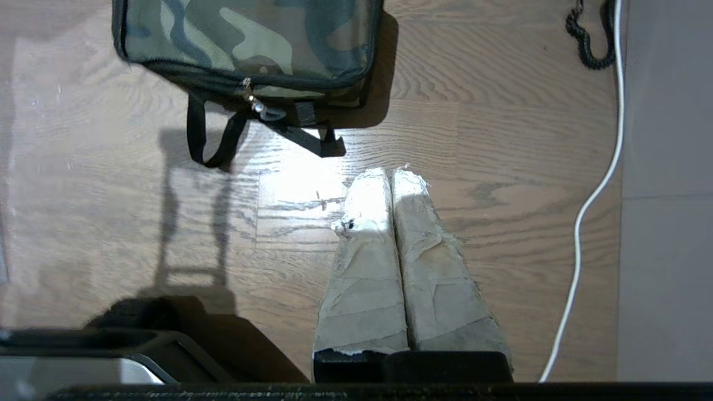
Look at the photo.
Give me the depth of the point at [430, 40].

58.9 centimeters or so.

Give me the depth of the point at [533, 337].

57.0 centimeters or so.

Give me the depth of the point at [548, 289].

57.1 centimeters or so.

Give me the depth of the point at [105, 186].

59.7 centimeters or so.

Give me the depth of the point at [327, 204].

58.8 centimeters or so.

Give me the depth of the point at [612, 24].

57.4 centimeters or so.

